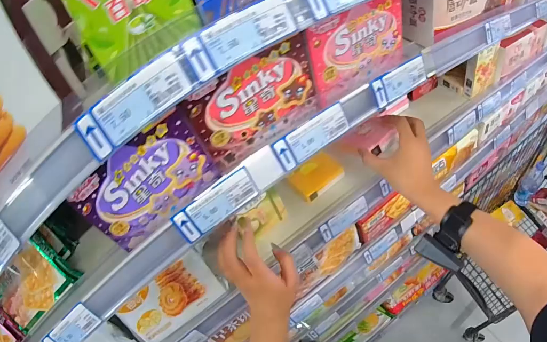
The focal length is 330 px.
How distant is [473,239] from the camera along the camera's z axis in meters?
0.350

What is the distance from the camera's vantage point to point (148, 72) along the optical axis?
232 mm

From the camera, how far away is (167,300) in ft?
1.489

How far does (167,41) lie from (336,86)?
0.212 metres

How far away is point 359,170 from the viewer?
0.560 m

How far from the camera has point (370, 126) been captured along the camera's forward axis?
20.06 inches

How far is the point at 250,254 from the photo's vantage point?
37.3 cm

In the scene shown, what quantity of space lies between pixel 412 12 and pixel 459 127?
28.0 cm

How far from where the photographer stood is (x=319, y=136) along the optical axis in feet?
1.217

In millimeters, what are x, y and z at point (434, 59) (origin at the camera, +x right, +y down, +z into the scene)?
(217, -165, 406)

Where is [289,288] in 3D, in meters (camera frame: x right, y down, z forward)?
(0.016, 0.147, 0.395)

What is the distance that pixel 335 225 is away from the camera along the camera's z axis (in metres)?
0.518

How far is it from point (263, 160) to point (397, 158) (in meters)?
0.199

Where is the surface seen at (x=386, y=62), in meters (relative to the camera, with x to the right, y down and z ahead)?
(0.139, -0.143, 0.391)

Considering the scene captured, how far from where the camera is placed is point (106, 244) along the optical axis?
375mm

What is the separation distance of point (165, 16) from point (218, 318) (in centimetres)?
44.3
